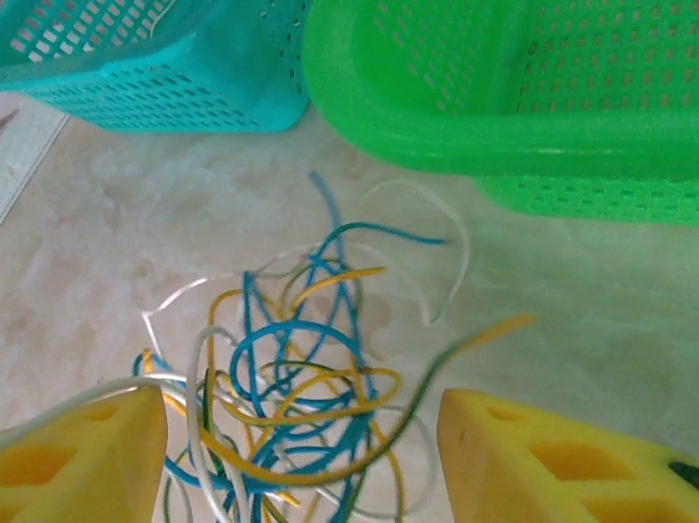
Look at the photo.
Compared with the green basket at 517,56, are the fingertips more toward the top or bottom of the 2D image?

The fingertips are nearer the bottom of the 2D image than the green basket at 517,56.

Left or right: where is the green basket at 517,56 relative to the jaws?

Right, as far as I can tell.

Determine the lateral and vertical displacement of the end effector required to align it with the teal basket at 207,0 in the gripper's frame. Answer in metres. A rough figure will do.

Move 0.04 metres left and 0.07 metres up.

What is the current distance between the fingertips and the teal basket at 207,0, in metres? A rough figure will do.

0.16 metres from the fingertips.

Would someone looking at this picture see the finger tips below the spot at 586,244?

Yes.

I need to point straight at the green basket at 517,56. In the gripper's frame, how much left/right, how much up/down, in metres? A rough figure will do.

It's 0.10 metres right and 0.05 metres up.

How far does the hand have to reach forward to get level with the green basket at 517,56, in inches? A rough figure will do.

About 7 inches, forward only.

